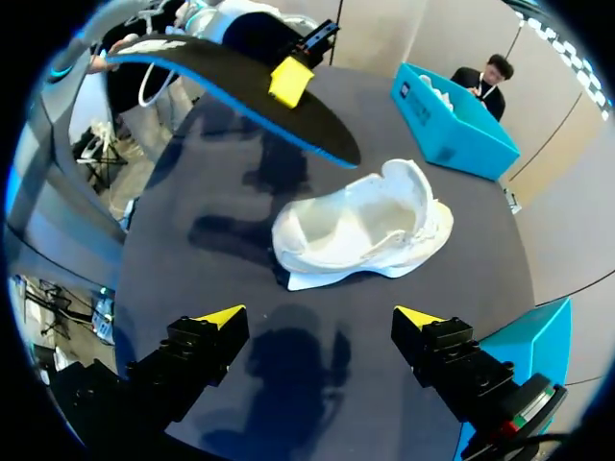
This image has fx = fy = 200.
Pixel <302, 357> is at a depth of 23.2cm.
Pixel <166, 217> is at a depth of 28.7cm.
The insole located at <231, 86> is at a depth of 8.1cm.
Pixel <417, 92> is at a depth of 39.4cm.
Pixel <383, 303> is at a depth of 27.3cm.
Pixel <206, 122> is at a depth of 40.1cm.
